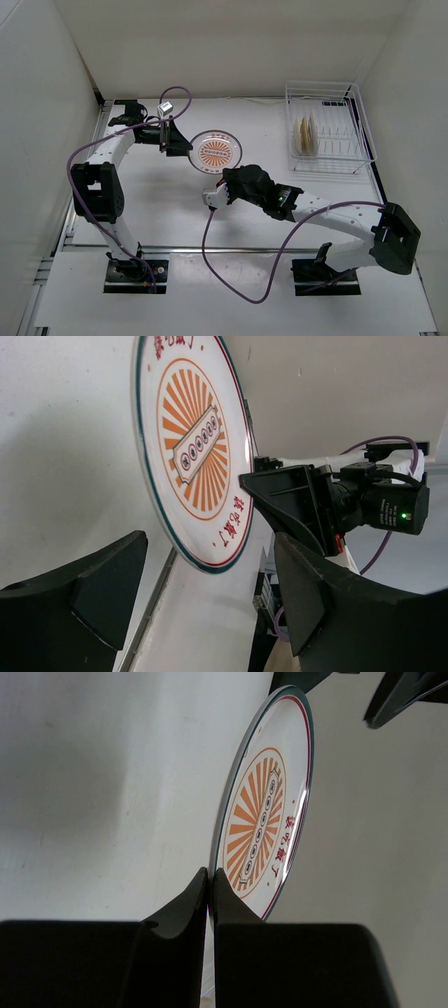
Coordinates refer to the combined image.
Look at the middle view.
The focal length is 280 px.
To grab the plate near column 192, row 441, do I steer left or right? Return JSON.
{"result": "left"}

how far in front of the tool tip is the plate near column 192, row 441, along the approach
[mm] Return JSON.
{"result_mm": 69}

